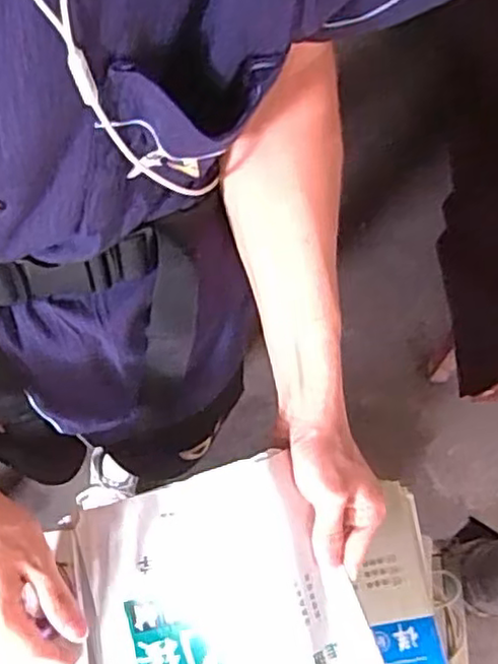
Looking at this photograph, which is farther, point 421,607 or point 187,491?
point 421,607

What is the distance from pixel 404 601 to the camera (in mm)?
590

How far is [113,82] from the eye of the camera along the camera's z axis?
0.918 ft

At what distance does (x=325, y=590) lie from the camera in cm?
47.3

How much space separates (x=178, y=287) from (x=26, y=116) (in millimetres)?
183

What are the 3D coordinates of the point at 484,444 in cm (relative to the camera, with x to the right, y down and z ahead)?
(47.5, 24.1, 144.0)

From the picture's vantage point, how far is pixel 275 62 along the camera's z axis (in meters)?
0.301

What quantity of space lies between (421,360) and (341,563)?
108.6cm

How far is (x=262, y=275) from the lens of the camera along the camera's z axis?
0.473 m

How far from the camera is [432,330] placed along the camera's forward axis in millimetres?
1512

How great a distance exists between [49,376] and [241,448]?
883 mm

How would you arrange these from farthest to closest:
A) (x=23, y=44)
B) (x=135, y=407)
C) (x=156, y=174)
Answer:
1. (x=135, y=407)
2. (x=156, y=174)
3. (x=23, y=44)

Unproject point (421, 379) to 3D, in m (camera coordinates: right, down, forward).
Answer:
(0.363, 0.114, 1.516)

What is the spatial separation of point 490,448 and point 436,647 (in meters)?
0.915

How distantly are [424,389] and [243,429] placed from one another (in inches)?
16.76

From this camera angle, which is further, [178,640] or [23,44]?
[178,640]

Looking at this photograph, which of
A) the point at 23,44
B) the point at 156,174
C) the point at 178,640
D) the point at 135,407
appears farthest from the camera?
the point at 135,407

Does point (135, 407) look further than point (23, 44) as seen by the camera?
Yes

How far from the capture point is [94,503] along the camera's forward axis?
3.966 feet

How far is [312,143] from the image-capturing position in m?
0.441

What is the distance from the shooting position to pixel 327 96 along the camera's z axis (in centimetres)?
43.7

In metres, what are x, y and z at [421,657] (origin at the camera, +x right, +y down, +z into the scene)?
(0.151, 0.285, 0.571)

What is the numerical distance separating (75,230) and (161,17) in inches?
4.90
